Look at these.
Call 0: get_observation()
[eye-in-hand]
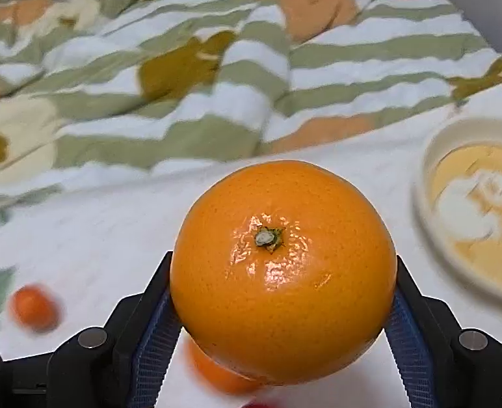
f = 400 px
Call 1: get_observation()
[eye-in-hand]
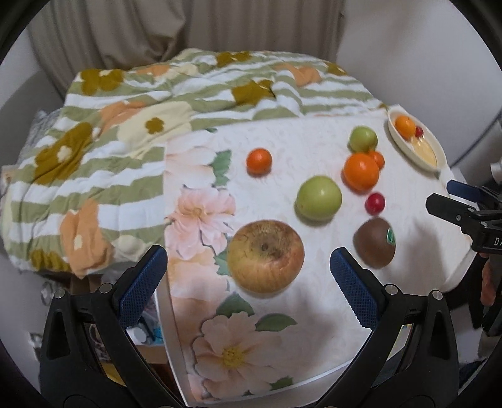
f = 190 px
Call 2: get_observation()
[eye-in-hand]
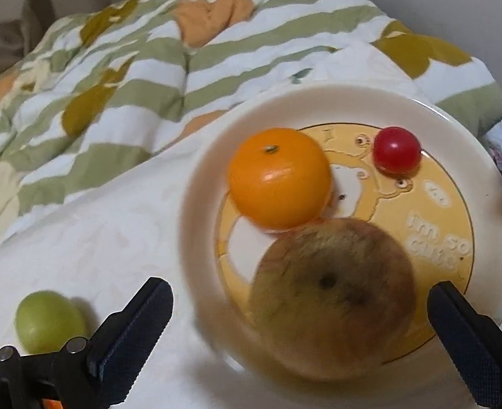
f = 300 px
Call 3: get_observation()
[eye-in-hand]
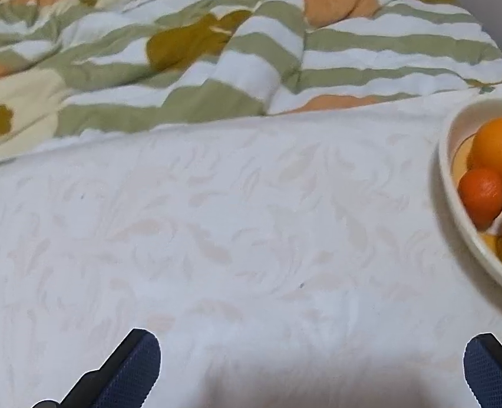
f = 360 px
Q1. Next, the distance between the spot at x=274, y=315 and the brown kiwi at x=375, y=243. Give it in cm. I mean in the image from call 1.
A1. That's roughly 13.8 cm.

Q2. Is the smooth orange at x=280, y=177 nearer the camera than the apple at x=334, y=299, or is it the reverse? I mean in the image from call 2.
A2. That would be the apple.

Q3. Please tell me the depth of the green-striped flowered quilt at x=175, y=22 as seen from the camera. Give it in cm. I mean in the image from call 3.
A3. The green-striped flowered quilt at x=175, y=22 sits about 66.7 cm away.

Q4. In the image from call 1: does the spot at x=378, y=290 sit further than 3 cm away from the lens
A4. yes

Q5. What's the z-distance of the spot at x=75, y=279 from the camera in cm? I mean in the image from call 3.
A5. About 20.5 cm from the camera.

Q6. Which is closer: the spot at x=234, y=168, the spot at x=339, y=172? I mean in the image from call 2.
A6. The spot at x=234, y=168, by the look of it.

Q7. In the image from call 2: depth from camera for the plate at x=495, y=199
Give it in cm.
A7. Roughly 13.5 cm from the viewpoint.

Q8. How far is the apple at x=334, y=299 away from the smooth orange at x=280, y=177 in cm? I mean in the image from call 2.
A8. ~6.6 cm

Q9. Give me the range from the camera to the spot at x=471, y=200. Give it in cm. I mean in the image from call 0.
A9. Around 31.7 cm.

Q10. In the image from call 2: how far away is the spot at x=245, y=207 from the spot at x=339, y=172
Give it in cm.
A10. 7.4 cm

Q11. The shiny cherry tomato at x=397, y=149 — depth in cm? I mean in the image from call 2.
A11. I'd say 16.3 cm.

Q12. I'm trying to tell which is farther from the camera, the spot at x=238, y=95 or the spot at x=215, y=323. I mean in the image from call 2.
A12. My answer is the spot at x=238, y=95.

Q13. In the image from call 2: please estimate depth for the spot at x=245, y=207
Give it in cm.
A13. 15.3 cm from the camera.

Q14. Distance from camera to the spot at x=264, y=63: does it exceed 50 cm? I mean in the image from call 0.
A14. yes

